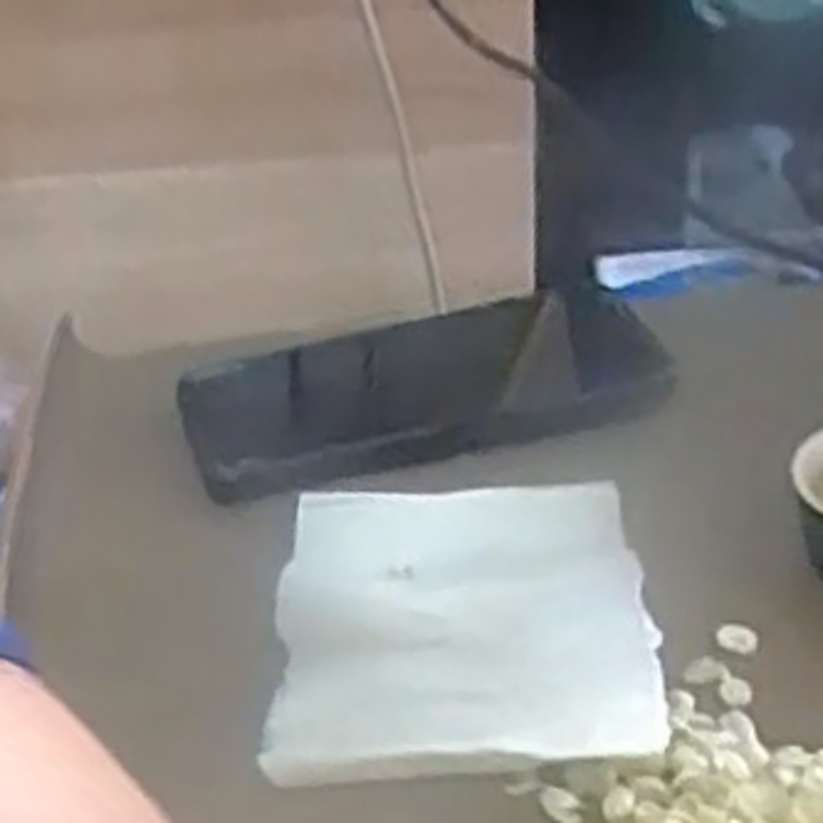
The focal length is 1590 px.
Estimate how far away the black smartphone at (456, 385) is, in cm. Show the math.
Opposite edges: (186, 441), (660, 341)
Real span across the view ≈ 17.1 cm
Apparent span = √((660 - 186)² + (441 - 341)²) = 484 px
Distance from the camera = focal length × real span / apparent span = 1590 × 17.1 / 484 = 56.2 cm
